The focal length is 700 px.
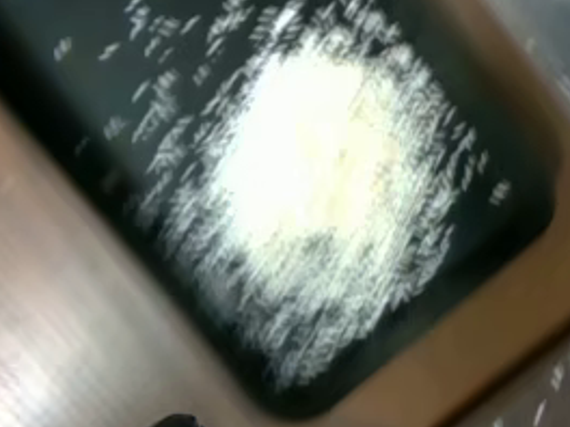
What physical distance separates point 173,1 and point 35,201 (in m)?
0.123

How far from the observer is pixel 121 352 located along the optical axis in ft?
1.268

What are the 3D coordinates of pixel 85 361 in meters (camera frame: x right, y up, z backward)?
(-0.098, -0.075, -0.387)

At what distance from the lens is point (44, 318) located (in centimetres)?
38.6

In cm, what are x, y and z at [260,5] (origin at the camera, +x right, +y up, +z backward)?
(-1.2, 11.0, -37.8)

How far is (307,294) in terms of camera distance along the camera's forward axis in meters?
0.382

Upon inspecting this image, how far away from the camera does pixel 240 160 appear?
14.96 inches

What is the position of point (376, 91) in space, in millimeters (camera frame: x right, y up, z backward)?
(50, 66, -379)

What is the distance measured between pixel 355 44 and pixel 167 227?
5.42 inches

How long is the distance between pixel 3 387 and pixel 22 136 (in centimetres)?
12.5

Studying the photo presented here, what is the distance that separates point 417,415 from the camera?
0.386m

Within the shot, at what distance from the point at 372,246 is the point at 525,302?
9.5cm

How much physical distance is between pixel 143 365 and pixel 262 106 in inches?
5.80

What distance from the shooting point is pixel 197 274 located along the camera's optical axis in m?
0.382

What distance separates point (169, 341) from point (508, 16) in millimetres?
255

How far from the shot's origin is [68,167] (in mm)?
381

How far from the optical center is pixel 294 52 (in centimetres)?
37.9

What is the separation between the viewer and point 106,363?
38.7 centimetres
